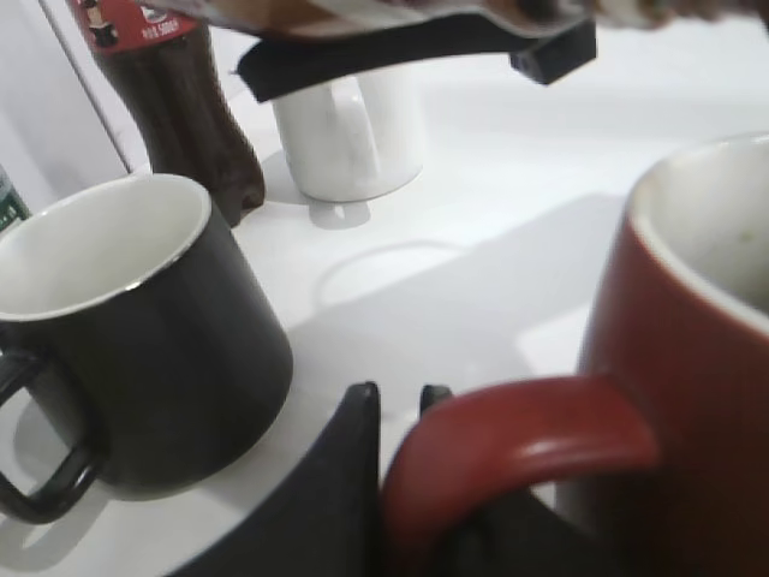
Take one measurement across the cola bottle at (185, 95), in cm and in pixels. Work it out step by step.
Real size ≈ 5.0 cm
Opposite edges: (134, 121), (218, 79)
Size in the image = √((218 − 134)² + (121 − 79)²) = 94 px
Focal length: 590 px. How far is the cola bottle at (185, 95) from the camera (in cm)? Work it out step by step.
Depth = focal length × real size / size in the image = 590 × 5.0 / 94 = 31.4 cm
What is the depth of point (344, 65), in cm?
14.2
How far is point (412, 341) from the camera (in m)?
0.253
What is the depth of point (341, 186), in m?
0.346
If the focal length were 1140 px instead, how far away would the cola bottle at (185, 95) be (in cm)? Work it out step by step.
Depth = focal length × real size / size in the image = 1140 × 5.0 / 94 = 60.6 cm
